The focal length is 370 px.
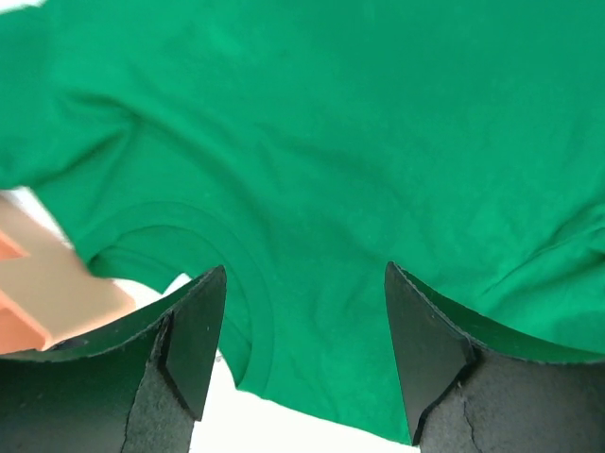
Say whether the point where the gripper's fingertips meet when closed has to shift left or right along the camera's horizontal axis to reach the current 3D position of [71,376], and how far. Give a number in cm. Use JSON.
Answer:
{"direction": "left", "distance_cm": 3.2}

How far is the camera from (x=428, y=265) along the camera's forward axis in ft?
0.87

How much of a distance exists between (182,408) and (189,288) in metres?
0.04

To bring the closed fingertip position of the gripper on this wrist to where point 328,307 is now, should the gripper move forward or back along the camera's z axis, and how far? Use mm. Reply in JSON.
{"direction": "forward", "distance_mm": 130}

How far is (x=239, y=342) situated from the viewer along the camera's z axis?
0.970 feet

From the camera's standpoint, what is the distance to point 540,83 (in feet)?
0.80

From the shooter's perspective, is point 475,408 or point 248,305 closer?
point 475,408

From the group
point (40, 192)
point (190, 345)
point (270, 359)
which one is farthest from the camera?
point (40, 192)

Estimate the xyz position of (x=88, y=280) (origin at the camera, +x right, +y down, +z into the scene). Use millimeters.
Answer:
(-186, 45, 311)

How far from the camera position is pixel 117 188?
0.31 metres

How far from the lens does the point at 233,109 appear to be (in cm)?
28.1

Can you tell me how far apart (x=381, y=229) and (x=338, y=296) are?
0.06m

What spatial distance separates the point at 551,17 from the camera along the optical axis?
0.24 meters

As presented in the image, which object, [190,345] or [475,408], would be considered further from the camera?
[190,345]

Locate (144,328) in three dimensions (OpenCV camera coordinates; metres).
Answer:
(-0.037, 0.023, 0.084)

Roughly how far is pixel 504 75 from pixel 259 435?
0.33m

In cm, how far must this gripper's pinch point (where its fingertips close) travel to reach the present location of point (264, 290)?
14.5

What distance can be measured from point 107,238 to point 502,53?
1.092 ft

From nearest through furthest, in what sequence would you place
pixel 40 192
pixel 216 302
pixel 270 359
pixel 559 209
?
pixel 216 302 → pixel 559 209 → pixel 270 359 → pixel 40 192

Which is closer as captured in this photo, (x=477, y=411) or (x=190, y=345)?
(x=477, y=411)

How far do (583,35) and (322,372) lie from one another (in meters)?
0.29

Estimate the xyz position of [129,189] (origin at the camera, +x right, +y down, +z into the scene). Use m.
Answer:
(-0.148, -0.032, 0.305)

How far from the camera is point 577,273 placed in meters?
0.25

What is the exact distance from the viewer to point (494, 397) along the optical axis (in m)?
0.06

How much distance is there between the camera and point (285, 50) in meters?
0.27

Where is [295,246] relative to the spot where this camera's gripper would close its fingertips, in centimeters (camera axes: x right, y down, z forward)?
(-0.8, -0.4, 13.1)

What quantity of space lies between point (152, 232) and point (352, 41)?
0.21 meters
